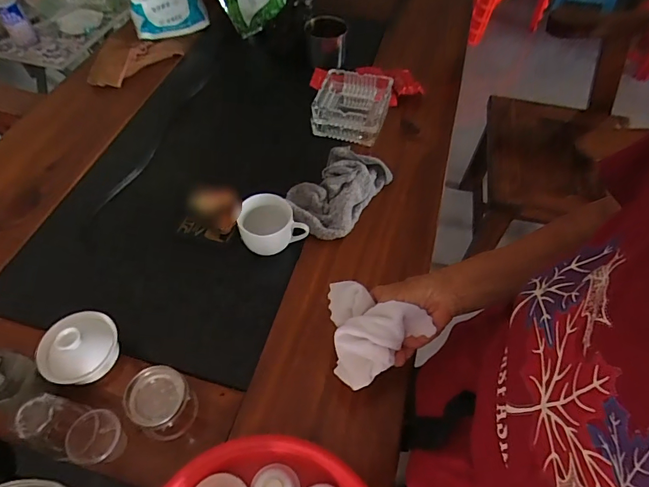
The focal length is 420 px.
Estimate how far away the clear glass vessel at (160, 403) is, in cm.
46.2
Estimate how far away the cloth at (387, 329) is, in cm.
44.5
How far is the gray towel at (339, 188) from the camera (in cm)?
66.5
